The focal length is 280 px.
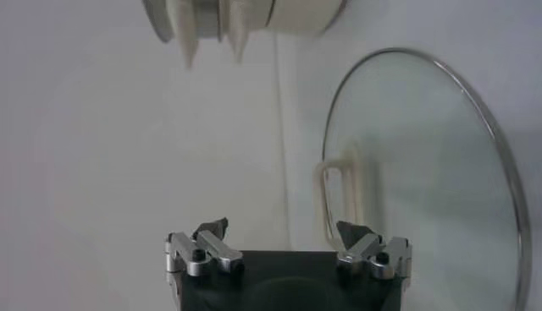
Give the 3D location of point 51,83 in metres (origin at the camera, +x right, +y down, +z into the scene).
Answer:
(-0.485, -0.161, 0.604)

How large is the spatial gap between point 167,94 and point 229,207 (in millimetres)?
304

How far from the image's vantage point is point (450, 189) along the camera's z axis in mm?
217

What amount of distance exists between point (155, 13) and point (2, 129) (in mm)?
561

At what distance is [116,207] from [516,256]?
27.40 inches

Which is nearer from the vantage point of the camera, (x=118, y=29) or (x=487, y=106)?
(x=487, y=106)

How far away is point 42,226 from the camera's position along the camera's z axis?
0.62 m

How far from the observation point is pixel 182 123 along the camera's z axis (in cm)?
65.0

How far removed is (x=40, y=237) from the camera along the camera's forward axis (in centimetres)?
62.1

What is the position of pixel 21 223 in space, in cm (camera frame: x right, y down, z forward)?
(-55.8, 14.9, 61.4)

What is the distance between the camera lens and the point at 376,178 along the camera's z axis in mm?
311

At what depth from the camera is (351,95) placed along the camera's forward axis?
1.126 feet

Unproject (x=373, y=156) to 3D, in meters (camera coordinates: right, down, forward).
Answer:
(0.114, 0.000, 0.312)

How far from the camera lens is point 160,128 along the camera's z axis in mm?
644

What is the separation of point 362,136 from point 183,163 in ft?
1.49

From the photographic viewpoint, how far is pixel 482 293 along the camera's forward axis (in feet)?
0.66

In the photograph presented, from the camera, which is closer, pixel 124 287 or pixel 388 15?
pixel 388 15

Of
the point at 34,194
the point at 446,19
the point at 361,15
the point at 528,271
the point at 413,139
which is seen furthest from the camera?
the point at 34,194

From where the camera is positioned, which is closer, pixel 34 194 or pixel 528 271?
pixel 528 271

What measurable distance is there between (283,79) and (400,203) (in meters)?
0.42

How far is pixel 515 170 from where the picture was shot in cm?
17.0

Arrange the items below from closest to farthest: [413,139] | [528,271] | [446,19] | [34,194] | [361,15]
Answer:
[528,271], [446,19], [413,139], [361,15], [34,194]

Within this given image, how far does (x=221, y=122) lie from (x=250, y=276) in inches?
21.51
